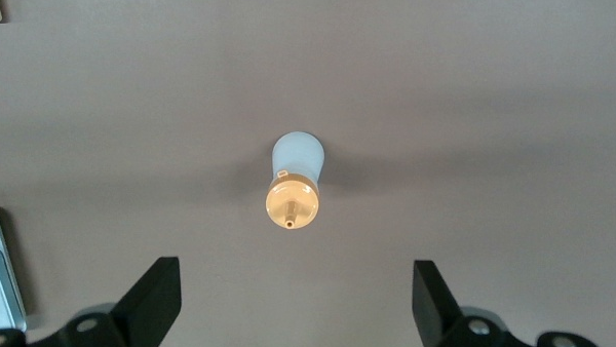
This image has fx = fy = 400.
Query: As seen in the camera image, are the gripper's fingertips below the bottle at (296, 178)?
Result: yes
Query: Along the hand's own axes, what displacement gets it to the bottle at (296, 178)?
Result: left 0.017 m; down 0.022 m; forward 0.237 m
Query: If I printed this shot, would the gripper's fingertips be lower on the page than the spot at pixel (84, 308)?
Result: no
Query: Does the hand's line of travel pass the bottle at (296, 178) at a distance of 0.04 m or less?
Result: yes
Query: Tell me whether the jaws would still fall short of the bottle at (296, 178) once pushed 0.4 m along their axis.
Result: no
